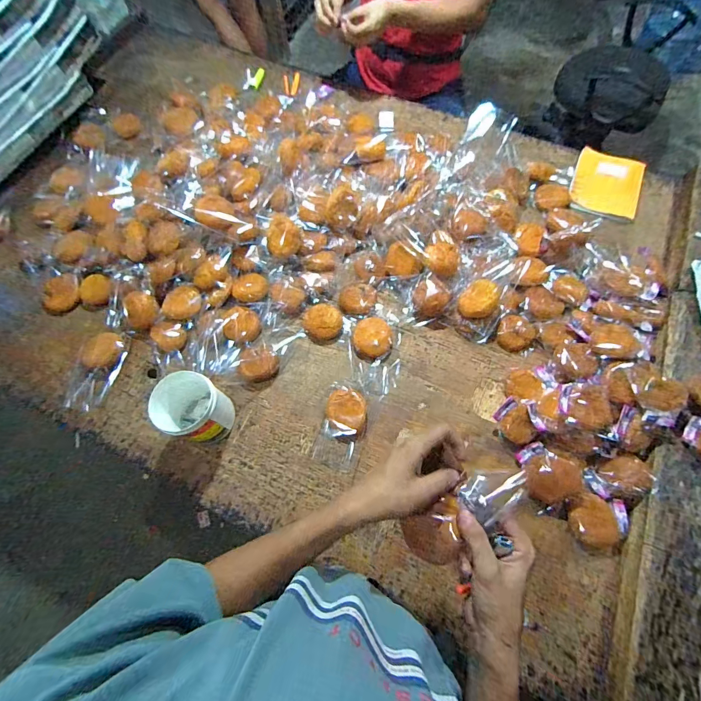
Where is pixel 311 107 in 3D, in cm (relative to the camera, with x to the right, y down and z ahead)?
(-11.3, -69.9, 101.5)

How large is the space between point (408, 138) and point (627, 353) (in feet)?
2.466

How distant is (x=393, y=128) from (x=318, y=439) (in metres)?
0.922

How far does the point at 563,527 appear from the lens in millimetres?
623

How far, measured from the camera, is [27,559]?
59.9cm

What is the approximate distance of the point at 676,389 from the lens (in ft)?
1.997

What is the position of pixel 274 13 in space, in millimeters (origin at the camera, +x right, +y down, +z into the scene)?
(-426, -1887, 1981)

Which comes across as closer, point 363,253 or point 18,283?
point 363,253

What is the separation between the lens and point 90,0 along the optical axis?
112.2 centimetres

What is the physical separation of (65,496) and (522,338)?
95.7 centimetres

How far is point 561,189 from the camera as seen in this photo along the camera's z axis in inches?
36.23

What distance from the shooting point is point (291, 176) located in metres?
0.844

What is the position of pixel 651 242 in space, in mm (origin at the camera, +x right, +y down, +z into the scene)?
(734, -264, 861)

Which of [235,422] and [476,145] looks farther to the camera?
[476,145]

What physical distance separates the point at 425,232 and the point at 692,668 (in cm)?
85.6

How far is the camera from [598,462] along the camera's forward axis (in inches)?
25.99

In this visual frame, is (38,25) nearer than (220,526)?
No

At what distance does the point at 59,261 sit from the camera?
85.8 cm

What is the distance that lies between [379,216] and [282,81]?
0.683 m

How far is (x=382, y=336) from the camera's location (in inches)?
29.72

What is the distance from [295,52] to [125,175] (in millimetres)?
1999

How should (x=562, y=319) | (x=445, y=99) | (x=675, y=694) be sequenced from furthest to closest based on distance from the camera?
(x=445, y=99), (x=562, y=319), (x=675, y=694)

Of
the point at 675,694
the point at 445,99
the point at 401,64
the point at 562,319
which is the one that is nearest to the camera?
the point at 675,694
